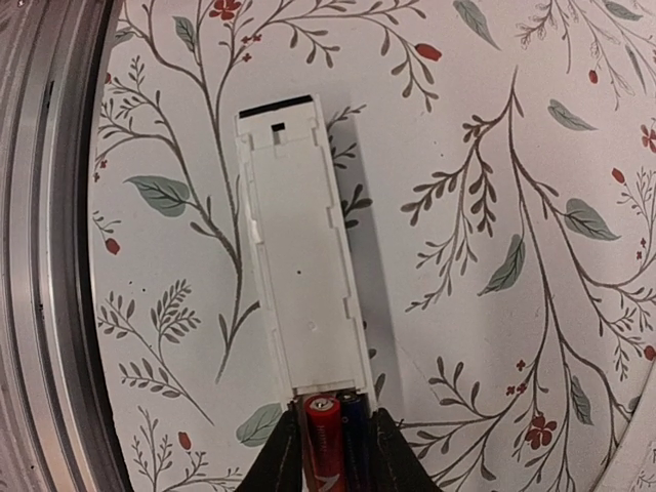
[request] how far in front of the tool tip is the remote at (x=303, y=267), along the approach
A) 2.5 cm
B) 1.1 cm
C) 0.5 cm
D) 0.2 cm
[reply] A
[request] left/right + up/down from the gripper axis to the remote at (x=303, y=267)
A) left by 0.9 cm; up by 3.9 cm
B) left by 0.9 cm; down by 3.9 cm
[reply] A
